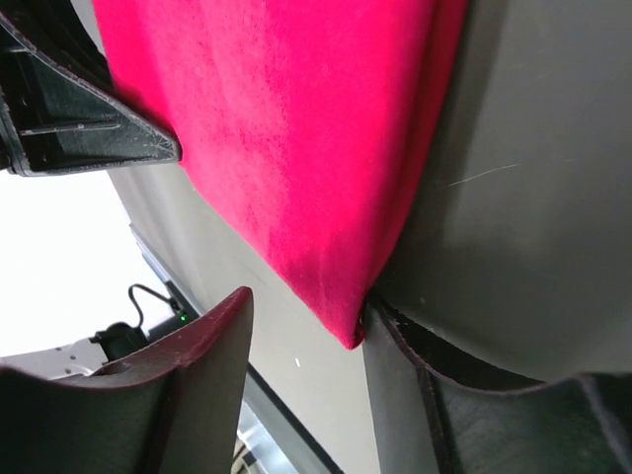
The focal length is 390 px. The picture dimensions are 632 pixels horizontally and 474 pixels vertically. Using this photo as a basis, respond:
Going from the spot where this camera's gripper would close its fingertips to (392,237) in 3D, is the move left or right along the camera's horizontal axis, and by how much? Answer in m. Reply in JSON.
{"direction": "right", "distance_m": 0.025}

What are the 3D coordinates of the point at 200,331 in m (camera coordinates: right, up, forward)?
(-0.029, -0.023, 0.097)

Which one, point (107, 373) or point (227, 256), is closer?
point (107, 373)

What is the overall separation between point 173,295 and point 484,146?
60.8cm

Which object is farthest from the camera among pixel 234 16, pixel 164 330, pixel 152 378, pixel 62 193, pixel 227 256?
pixel 62 193

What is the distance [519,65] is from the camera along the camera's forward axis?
6.8 centimetres

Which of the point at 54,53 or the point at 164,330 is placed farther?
the point at 164,330

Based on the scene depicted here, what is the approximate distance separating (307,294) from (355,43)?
97 mm

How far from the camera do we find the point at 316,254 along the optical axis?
0.13m

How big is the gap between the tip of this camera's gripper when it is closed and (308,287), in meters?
0.002

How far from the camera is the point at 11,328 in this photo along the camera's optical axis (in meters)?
0.73

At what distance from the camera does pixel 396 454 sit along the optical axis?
0.292 feet

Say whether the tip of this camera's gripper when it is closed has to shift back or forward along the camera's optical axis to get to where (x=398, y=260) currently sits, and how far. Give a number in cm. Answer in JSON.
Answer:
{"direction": "back", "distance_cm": 2.5}

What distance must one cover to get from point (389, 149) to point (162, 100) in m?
0.15

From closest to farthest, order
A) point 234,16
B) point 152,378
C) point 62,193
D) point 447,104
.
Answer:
point 152,378 → point 447,104 → point 234,16 → point 62,193

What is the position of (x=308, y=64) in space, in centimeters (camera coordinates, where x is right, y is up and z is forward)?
(-0.2, 4.4, 9.6)

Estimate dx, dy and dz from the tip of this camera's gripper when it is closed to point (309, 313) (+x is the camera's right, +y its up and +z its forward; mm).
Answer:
(0, -19, 61)

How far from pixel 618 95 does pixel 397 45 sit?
0.123 feet

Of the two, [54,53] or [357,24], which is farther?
[54,53]

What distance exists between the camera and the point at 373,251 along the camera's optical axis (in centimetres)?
11.1

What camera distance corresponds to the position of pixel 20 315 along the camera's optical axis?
2.383 feet

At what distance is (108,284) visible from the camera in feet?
2.67

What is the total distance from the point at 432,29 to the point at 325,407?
0.835 ft

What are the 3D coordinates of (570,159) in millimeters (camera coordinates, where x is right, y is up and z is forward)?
(46, 15, 69)

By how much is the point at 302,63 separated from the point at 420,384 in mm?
80

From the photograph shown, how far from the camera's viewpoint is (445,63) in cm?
7.5

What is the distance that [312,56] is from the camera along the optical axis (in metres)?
0.09
